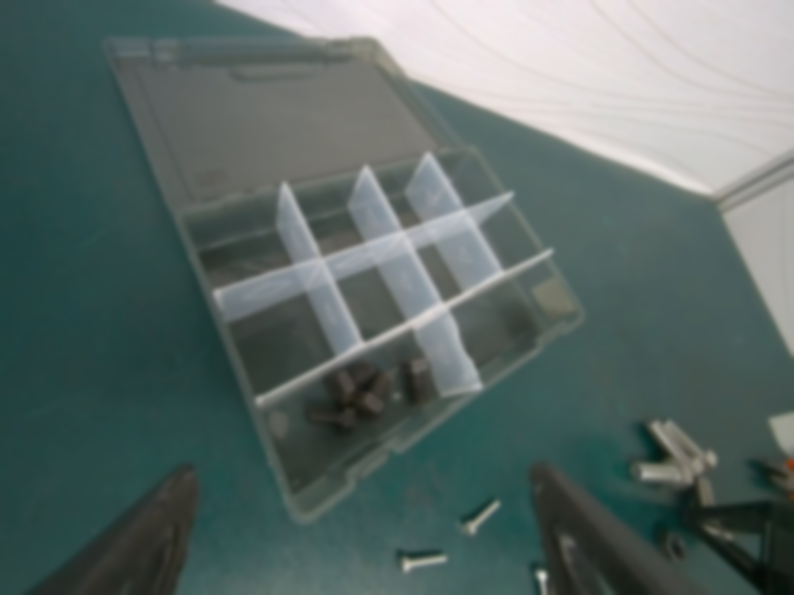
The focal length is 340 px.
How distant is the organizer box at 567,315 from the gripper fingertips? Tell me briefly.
294 millimeters.
